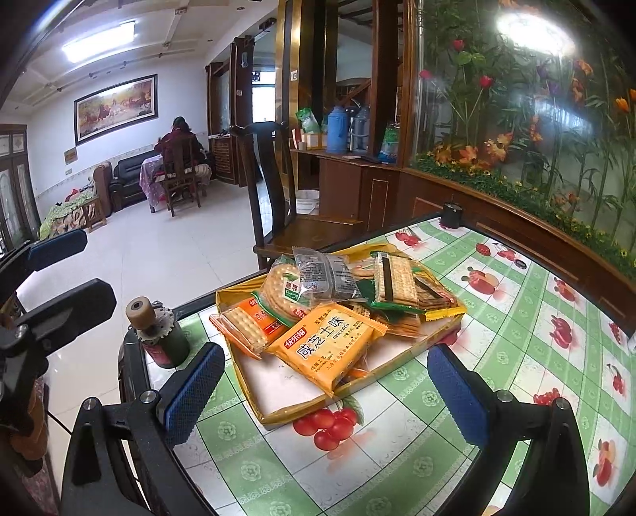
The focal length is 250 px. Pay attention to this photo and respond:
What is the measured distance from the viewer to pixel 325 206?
1.770 m

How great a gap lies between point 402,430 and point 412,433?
0.011 meters

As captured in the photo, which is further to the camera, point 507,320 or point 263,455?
point 507,320

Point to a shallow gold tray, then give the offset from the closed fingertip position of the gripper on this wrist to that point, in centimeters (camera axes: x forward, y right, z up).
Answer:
(358,387), offset (9.6, 3.3, -7.9)

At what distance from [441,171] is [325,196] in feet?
2.793

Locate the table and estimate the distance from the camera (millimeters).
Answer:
(497, 337), 285 millimeters

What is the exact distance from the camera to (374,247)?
0.394 meters

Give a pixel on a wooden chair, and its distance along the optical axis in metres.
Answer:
[286,222], 1.193 metres

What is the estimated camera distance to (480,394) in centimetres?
6.2

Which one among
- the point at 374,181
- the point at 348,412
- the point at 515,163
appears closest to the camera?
the point at 348,412

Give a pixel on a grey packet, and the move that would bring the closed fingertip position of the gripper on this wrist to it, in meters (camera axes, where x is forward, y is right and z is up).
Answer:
(322,272), offset (0.138, -0.003, 0.037)

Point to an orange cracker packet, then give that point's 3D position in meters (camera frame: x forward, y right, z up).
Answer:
(328, 347), at (0.211, 0.004, -0.067)

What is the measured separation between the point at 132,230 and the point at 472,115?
346.3 centimetres

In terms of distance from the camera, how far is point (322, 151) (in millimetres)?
1677

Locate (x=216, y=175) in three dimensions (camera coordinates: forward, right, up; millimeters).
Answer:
(3860, -1954, 1766)

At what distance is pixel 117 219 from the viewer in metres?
2.708

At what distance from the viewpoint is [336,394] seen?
8.08 inches

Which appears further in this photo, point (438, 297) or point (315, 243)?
point (315, 243)

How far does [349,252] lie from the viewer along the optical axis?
37.7 cm

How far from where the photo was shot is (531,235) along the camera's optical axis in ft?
2.864

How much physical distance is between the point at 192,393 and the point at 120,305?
1915mm

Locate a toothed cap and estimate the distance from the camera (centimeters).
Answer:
(159, 334), 21.6 centimeters

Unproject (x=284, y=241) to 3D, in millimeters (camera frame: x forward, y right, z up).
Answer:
(1038, -173, 135)
